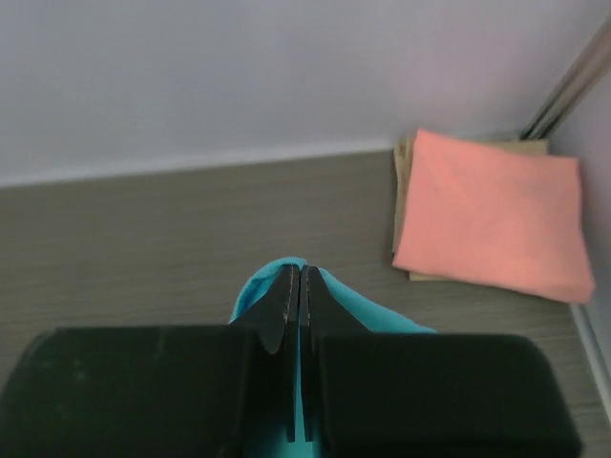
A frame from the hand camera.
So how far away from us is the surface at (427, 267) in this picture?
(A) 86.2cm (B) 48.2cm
B

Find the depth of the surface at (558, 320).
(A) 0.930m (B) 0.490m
B

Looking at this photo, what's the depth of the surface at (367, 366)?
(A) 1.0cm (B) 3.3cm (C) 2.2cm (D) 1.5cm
B

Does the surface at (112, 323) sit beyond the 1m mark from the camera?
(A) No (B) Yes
A

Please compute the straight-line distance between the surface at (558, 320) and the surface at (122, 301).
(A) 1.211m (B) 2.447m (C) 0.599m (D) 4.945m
C

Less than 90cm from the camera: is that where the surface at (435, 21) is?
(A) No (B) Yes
B

